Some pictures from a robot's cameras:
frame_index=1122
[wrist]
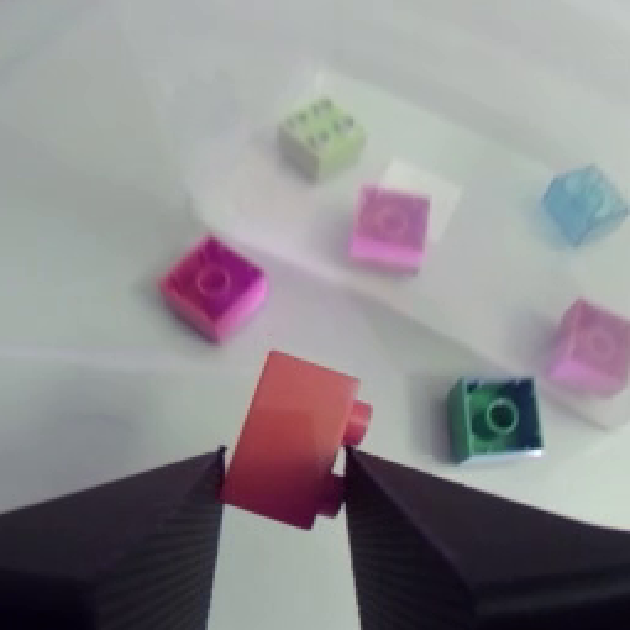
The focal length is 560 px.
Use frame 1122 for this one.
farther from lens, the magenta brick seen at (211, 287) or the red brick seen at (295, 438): The magenta brick.
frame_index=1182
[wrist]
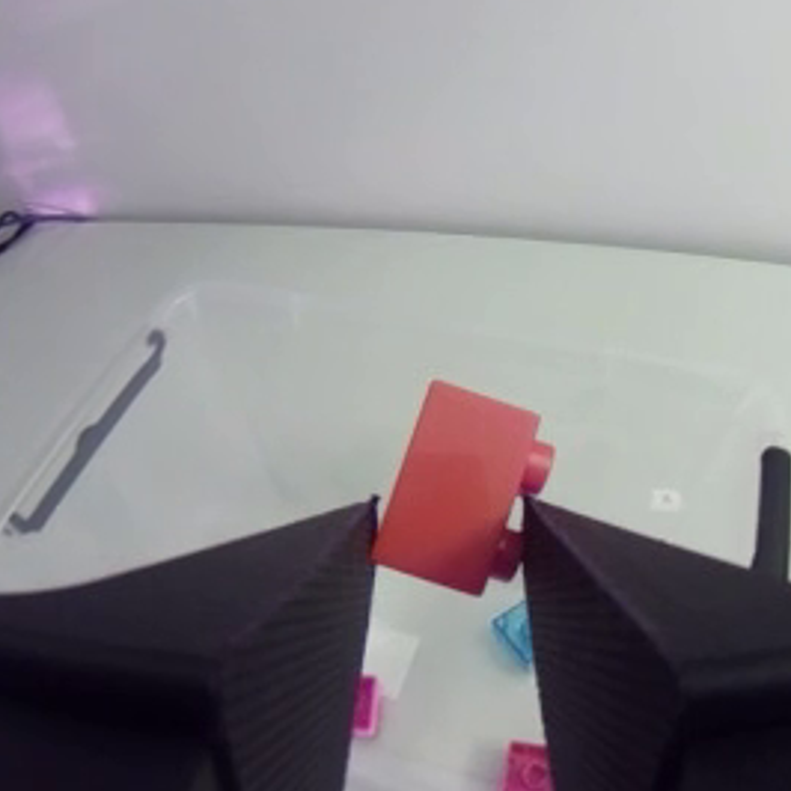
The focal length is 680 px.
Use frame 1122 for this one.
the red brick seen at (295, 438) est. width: 0.8 inches.
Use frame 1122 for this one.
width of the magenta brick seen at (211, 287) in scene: 1.4 inches.
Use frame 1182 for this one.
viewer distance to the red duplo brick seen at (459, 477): 4.4 inches.
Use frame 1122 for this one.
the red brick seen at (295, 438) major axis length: 1.3 inches.
